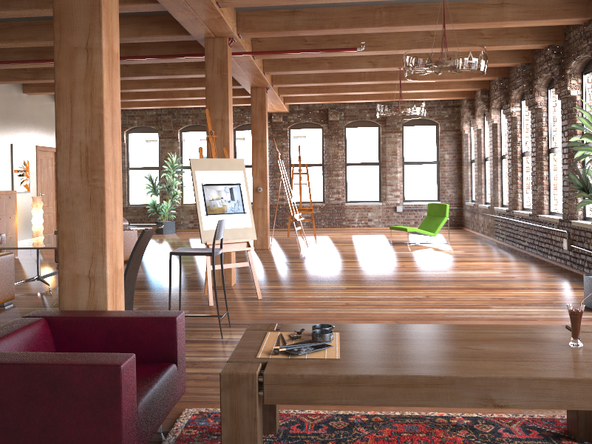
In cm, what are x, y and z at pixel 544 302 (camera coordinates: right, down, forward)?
(255, 82, 691)

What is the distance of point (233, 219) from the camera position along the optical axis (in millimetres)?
7236

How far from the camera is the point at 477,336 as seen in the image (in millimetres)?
3155

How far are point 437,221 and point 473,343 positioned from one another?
10.3 meters

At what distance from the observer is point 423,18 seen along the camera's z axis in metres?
7.76

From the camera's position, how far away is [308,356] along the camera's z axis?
9.24ft

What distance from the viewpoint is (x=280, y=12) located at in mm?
7858

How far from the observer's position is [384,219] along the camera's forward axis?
17144mm

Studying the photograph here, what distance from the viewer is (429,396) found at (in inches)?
100

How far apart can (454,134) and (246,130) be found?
5422 millimetres

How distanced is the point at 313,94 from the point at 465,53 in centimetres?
784

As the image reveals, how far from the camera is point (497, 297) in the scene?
723cm

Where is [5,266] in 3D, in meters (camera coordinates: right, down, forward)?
(-3.11, 0.48, 6.92)

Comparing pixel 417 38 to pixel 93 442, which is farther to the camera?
pixel 417 38

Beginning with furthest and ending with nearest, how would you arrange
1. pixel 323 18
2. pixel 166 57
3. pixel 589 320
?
pixel 166 57
pixel 323 18
pixel 589 320

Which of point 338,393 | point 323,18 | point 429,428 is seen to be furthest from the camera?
point 323,18

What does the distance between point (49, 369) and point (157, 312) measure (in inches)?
39.7

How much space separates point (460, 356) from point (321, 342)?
0.61 meters

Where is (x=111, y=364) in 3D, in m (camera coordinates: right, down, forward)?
(-0.72, 0.55, 2.55)

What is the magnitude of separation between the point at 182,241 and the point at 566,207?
8.01m

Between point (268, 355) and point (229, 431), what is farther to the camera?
point (268, 355)

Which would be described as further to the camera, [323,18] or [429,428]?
[323,18]

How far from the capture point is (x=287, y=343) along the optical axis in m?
3.03
